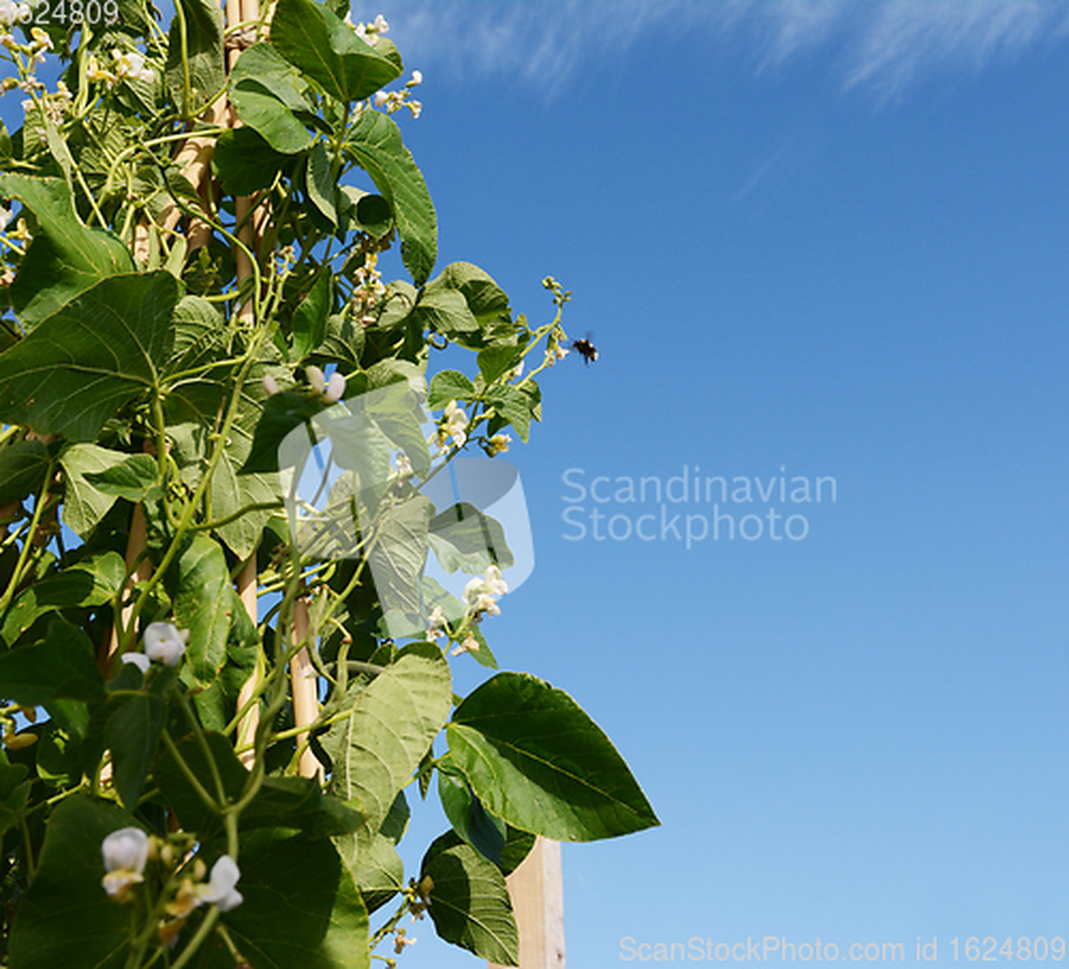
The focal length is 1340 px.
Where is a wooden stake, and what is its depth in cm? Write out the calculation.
Pixel: (251, 683)
Endpoints: (246, 766), (253, 552)
Size in pixels = sqrt((253 - 246)^2 + (766 - 552)^2) = 214 px
Real size: about 12.0 cm
Distance = focal length * real size / size in pixels = 1340 * 12.0 / 214 = 75.1 cm
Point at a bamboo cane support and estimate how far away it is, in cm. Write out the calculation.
Pixel: (304, 689)
Endpoints: (298, 600), (308, 775)
Size in pixels = sqrt((308 - 298)^2 + (775 - 600)^2) = 175 px
Real size: about 10.1 cm
Distance = focal length * real size / size in pixels = 1340 * 10.1 / 175 = 77.3 cm
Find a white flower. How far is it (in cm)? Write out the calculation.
Pixel: (125, 860)
Endpoints: (116, 897), (131, 828)
Size in pixels = sqrt((131 - 116)^2 + (897 - 828)^2) = 71 px
Real size: about 2.7 cm
Distance = focal length * real size / size in pixels = 1340 * 2.7 / 71 = 51.0 cm
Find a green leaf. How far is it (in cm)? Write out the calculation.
Pixel: (544, 762)
Endpoints: (460, 704), (642, 828)
Size in pixels = sqrt((642 - 460)^2 + (828 - 704)^2) = 220 px
Real size: about 11.8 cm
Distance = focal length * real size / size in pixels = 1340 * 11.8 / 220 = 71.9 cm
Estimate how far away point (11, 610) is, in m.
0.722
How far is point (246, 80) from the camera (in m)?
0.795
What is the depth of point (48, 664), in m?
0.597
